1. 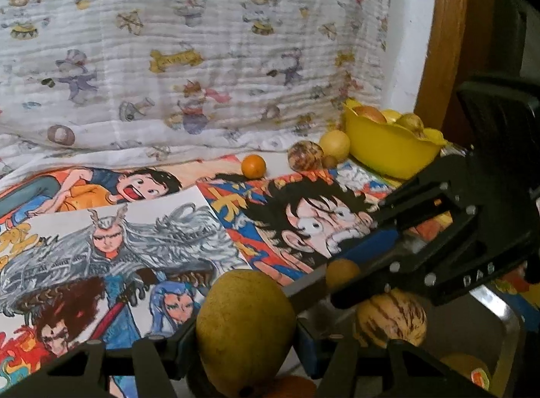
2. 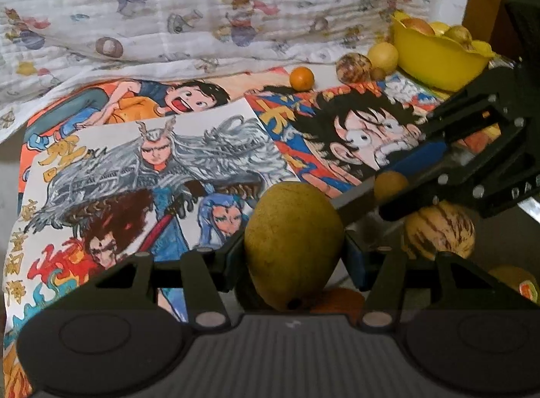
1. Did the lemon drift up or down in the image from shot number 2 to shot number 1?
Down.
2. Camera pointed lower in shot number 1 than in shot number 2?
No.
